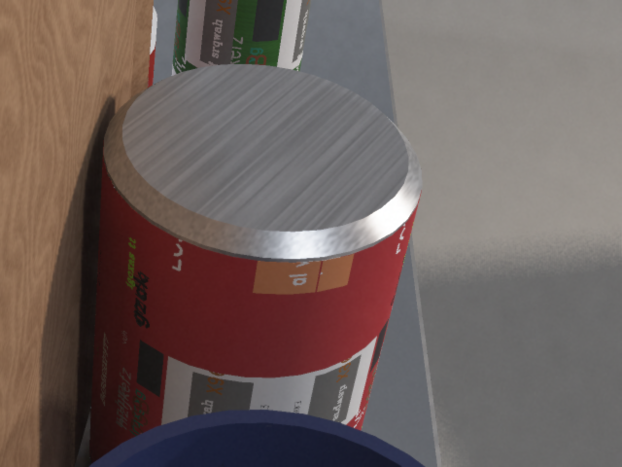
Question: Along the viewing direction, how far away is point (335, 382)? Give it in meters. Number only.
Answer: 0.285

Question: What is the distance between the camera and the can at (246, 249)? Give it in meters. Number only.
Answer: 0.251

Question: Please report how much more distance separates the camera from point (462, 16) than from point (296, 444). Give it in meters. Number only.
Answer: 2.204

Question: how far between the can at (246, 249) and point (462, 16)
Give it in meters. Number only.
Answer: 2.227

Question: i need the depth for point (526, 147)
Give it in meters. Number only.
Answer: 2.070

Question: Measured from the camera, is point (206, 53) farther than point (257, 402)? (Y/N)
Answer: Y

Question: Camera-to-point (2, 403) range? Give it in meters. Number only.
Answer: 0.217

Question: Please determine how far apart point (335, 382) and point (296, 444) are. Give it in meters. Number only.
Answer: 0.078

